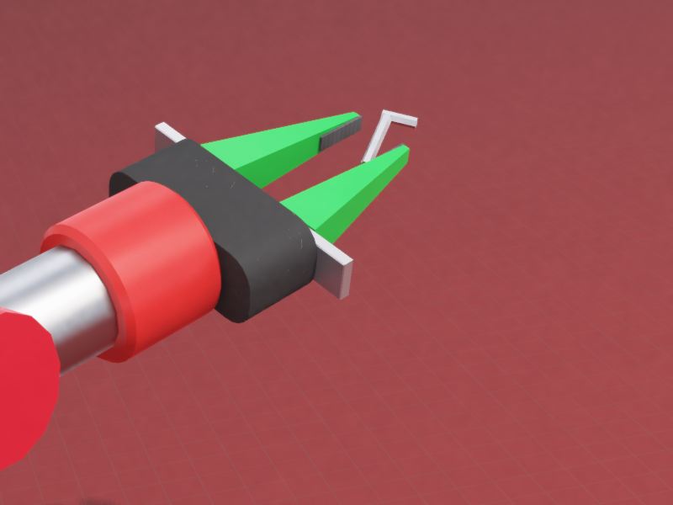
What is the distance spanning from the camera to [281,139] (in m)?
0.749

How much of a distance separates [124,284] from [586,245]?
100.7 centimetres

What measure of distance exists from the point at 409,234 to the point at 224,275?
0.968 m

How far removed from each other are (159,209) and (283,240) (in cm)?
5.5

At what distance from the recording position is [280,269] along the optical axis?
0.678 m

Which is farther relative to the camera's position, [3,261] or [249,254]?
[3,261]

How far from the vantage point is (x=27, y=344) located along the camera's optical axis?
0.614 m

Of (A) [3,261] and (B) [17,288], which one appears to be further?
(A) [3,261]

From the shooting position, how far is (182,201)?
67.1 centimetres

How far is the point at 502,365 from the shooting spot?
1320mm

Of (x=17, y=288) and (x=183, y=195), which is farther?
(x=183, y=195)

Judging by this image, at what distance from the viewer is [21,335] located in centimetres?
61.0

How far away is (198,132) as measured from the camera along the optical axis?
6.673 ft

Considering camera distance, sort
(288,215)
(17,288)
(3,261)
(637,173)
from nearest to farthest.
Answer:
(17,288) < (288,215) < (3,261) < (637,173)

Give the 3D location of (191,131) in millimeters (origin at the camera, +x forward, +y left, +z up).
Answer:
(2039, 186, 155)

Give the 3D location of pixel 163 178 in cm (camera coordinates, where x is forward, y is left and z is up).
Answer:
(70.1, 7.6, 3.3)

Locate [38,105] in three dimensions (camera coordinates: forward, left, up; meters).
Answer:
(2.190, 0.411, 0.203)

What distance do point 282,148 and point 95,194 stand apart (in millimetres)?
1083

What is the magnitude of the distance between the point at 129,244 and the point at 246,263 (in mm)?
51

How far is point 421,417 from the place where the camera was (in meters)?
1.233

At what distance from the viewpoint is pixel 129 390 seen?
1294 mm

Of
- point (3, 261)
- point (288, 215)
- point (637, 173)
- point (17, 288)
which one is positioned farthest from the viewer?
point (637, 173)

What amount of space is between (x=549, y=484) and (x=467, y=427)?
0.349 ft
